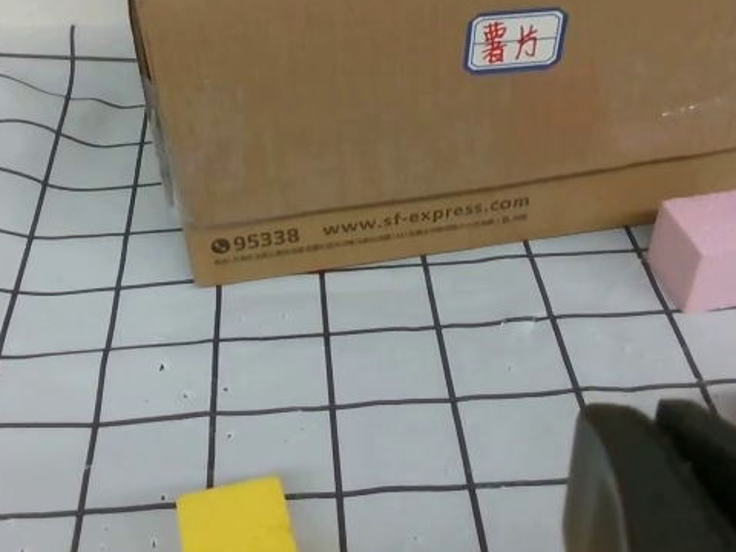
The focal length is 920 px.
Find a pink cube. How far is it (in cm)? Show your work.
Location: (710, 253)
Edges: (703, 195), (720, 307)
Apparent size = √((720 − 703)² + (307 − 195)²) = 113 px
True size ≈ 4.9 cm
Depth = focal length × true size / apparent size = 920 × 4.9 / 113 = 39.9 cm
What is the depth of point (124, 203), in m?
0.492
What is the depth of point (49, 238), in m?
0.474
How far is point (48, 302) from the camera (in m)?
0.438
